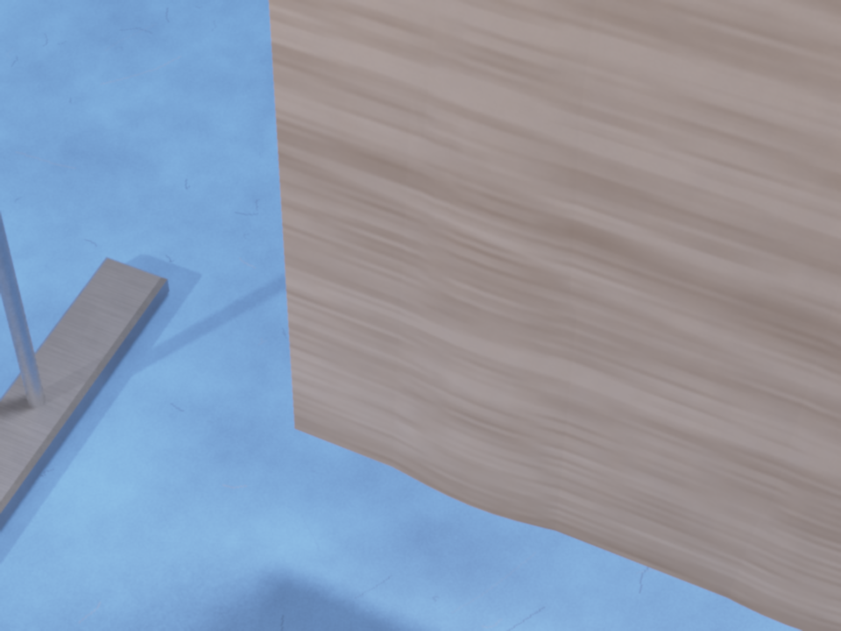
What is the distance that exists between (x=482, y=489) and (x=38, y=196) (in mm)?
303

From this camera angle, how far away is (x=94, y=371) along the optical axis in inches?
29.85

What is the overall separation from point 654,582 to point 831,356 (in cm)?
21.7

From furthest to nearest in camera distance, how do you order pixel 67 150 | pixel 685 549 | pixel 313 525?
pixel 67 150 > pixel 313 525 > pixel 685 549

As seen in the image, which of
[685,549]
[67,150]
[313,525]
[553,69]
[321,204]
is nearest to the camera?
[553,69]

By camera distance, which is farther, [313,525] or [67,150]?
[67,150]

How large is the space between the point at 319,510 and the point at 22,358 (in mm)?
129

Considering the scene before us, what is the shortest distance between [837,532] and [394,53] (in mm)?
201

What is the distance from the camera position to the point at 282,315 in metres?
0.793

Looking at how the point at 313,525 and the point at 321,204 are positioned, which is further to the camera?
the point at 313,525

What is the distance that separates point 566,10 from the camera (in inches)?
18.44

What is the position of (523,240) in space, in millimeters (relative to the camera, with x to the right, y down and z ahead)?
(30, -21, 535)

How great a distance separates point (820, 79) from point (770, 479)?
6.17 inches

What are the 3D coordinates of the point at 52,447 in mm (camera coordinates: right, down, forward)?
(-146, 52, 740)

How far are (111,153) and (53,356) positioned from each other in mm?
129

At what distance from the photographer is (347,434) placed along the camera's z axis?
2.127 ft

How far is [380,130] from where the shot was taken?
530 mm

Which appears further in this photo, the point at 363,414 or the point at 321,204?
the point at 363,414

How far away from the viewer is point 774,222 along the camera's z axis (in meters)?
0.489

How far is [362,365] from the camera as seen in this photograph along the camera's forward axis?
615 mm

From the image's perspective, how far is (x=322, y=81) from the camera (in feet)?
1.727

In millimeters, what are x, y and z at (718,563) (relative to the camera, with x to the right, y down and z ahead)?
(97, 80, 606)

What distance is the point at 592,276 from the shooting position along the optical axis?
0.534 metres
